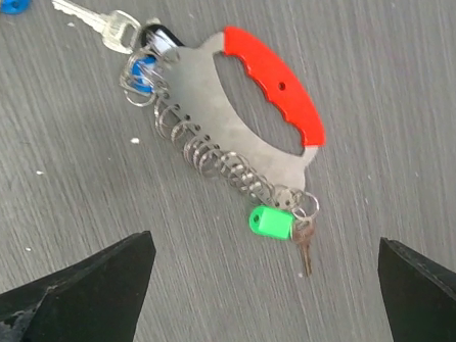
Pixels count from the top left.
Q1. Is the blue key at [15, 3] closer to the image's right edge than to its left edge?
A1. no

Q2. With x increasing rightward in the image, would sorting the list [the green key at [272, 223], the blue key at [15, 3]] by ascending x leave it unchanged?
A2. no

